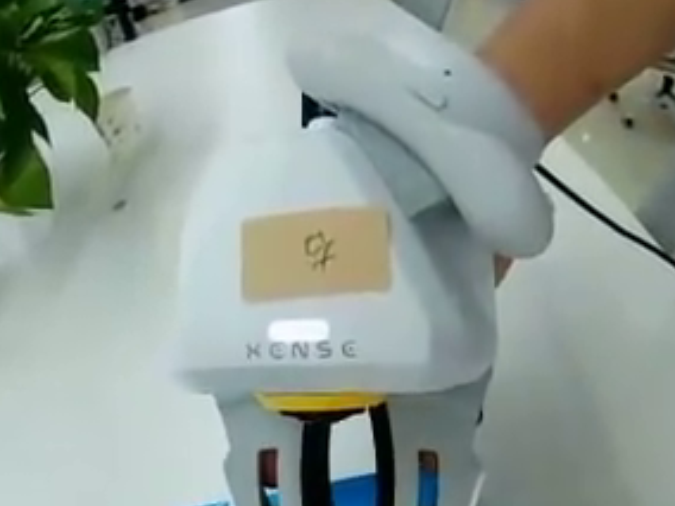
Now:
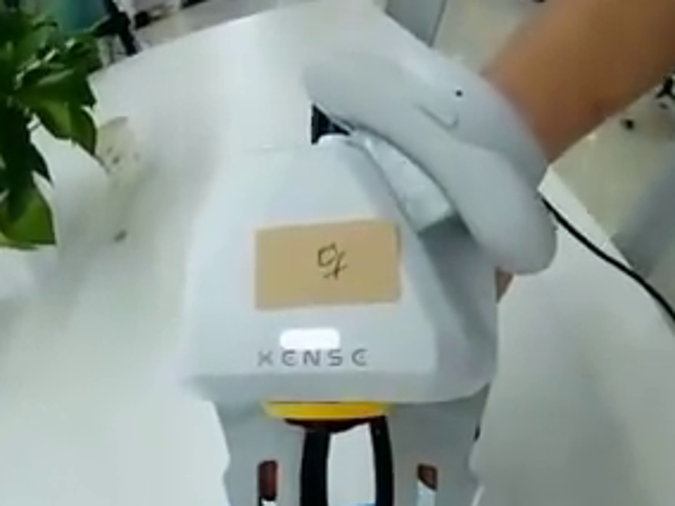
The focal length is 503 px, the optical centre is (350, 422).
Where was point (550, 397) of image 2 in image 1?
[581, 367]
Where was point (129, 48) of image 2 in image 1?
[127, 34]
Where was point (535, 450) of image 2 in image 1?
[569, 420]
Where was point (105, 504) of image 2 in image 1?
[98, 479]
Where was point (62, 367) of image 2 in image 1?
[55, 335]
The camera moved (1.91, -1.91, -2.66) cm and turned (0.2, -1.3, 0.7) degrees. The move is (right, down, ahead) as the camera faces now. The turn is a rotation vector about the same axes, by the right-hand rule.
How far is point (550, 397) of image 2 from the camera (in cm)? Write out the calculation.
Same point in image 1: (581, 367)
Lens distortion: too large to triangulate
Depth ≈ 31.7 cm
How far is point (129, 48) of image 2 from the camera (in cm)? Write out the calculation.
Same point in image 1: (127, 34)
Lens distortion: too large to triangulate
Depth ≈ 120.9 cm
